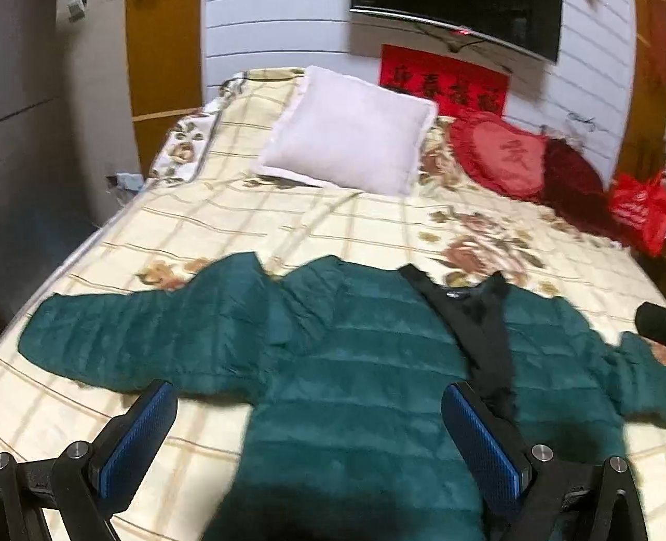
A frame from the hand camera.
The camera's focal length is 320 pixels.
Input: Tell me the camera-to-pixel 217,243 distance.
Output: 51.2 cm
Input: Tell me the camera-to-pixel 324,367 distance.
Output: 30.0 cm
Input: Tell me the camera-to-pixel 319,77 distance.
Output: 79.7 cm
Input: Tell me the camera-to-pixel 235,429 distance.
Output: 26.1 cm
